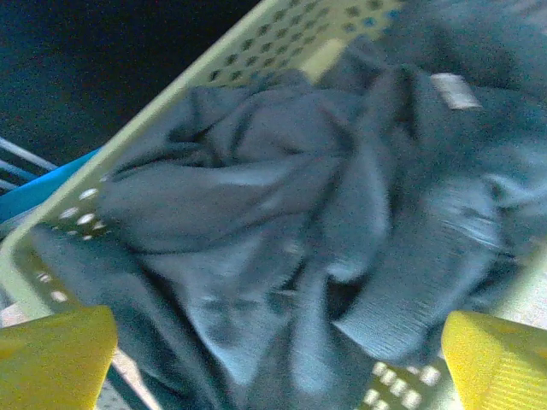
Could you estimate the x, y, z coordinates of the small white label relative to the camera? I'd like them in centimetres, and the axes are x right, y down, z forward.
(10.1, -6.6, 18.5)
